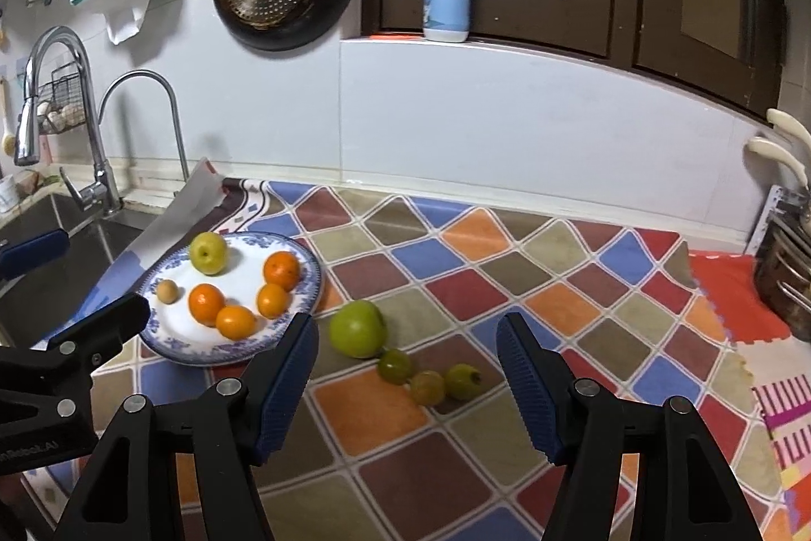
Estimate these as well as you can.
[request] Suppose the picture is spun 180°: on which side of the big green apple at (357, 329) does the small brown fruit at (167, 290) land, left or right?
a: left
b: right
[reply] b
[request] Working rightmost-first in the camera view, which should be grasped before the other, the yellow-green apple at (208, 253) or the big green apple at (357, 329)?
a: the yellow-green apple
b: the big green apple
[reply] b
[request] Where should a robot be, right or left of the small brown fruit at (167, 290), to push it away from the side edge of the picture it's nearest?
a: right
b: left
[reply] b
[request] If you were aiming the camera, would you swing it right or left to put the yellow-green apple at (208, 253) dead centre?
a: right
b: left
[reply] b
